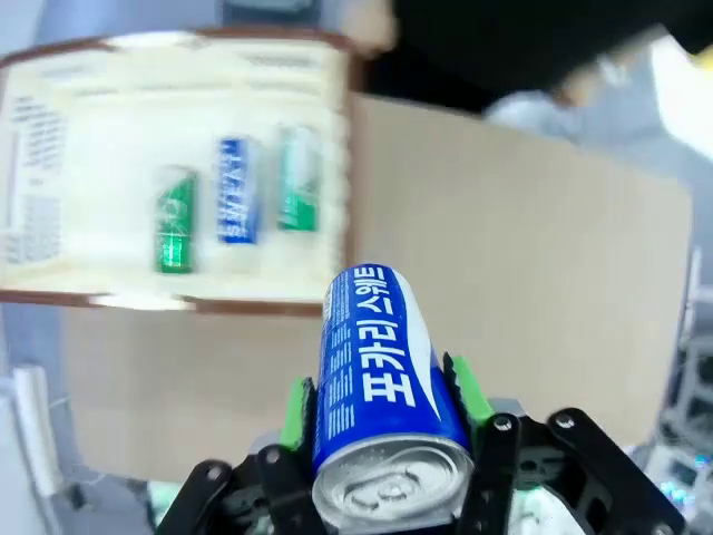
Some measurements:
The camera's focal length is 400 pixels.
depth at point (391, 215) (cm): 53.3
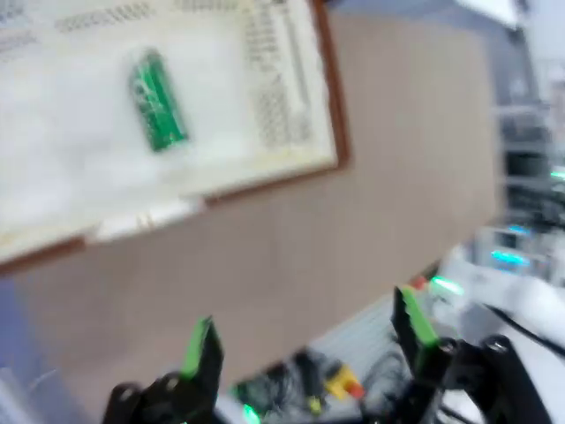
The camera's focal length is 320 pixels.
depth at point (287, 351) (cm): 50.5
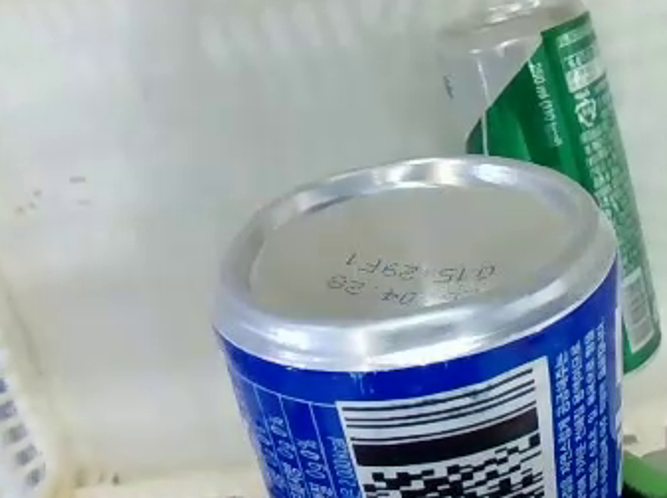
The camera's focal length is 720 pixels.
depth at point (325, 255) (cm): 9.7
